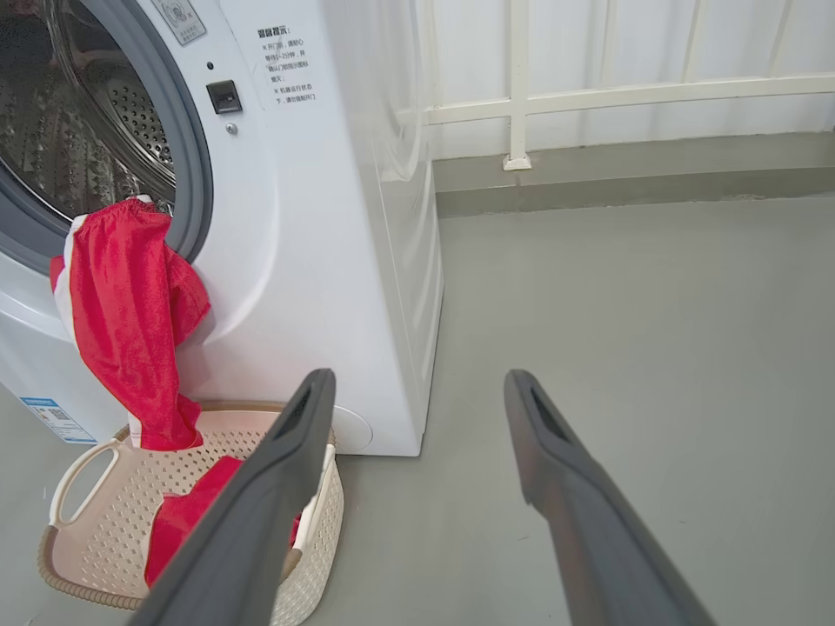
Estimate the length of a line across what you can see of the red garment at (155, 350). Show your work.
Physical size ≈ 26.2 cm
Edge pixels: (90, 215), (200, 441)
Apparent size = √((200 - 90)² + (441 - 215)²) = 251 px
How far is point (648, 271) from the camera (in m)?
0.82
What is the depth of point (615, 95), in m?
1.03
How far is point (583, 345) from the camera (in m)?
0.69
